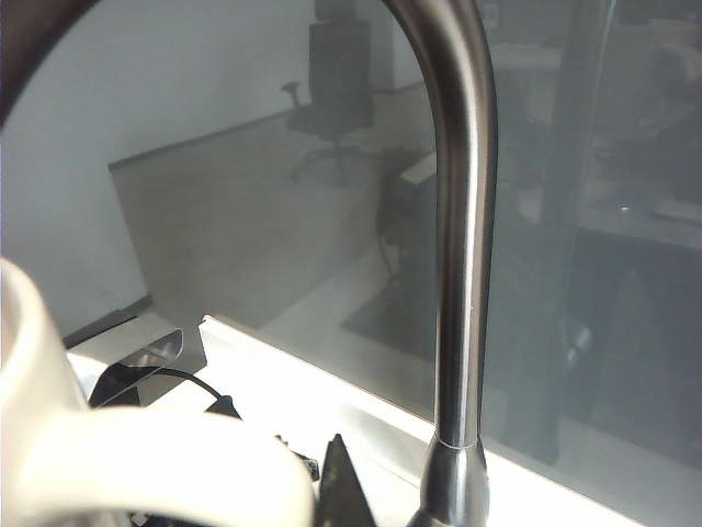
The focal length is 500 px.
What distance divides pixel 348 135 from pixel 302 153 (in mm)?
47

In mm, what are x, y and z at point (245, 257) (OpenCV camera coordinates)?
(-103, -4, 456)

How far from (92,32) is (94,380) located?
36.1cm

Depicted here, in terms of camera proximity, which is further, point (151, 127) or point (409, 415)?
point (151, 127)

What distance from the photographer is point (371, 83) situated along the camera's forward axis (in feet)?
0.961

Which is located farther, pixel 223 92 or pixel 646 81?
pixel 223 92

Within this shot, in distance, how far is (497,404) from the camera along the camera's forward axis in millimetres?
338

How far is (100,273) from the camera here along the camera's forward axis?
663mm

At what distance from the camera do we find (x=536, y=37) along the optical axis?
22.6 cm

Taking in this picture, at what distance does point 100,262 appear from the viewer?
0.648m

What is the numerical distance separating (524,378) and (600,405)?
1.74 inches

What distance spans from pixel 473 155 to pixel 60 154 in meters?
0.590

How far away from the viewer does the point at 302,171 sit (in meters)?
0.361

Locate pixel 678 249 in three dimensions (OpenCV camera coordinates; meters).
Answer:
(0.146, -0.006, 0.229)

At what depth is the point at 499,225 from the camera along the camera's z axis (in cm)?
27.9

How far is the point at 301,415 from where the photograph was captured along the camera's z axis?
48.0 cm

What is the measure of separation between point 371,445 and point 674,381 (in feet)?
0.808

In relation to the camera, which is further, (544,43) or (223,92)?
(223,92)

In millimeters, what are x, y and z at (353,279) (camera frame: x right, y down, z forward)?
(-3, 13, 375)

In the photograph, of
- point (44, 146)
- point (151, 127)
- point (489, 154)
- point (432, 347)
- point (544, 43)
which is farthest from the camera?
point (44, 146)

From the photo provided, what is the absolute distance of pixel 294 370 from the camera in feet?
1.521

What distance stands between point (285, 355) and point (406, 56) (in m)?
0.308

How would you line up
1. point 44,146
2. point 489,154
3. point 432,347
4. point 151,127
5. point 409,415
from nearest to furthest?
1. point 489,154
2. point 432,347
3. point 409,415
4. point 151,127
5. point 44,146
